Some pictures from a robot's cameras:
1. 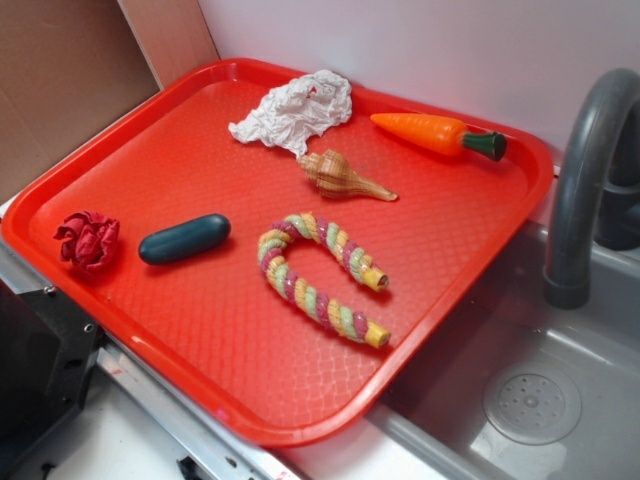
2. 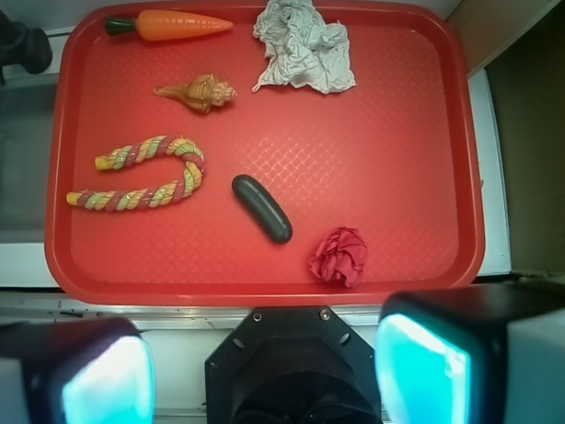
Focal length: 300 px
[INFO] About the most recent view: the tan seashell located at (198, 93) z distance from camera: 26.4 centimeters
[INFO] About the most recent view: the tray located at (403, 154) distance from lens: 28.5 centimeters
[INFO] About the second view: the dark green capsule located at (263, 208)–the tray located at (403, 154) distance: 14.1 centimeters
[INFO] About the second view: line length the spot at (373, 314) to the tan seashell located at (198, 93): 24.9 centimeters
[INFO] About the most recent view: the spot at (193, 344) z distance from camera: 26.0 centimeters
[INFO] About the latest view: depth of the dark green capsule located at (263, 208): 25.7 centimeters
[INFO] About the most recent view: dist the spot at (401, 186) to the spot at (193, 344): 23.5 centimeters
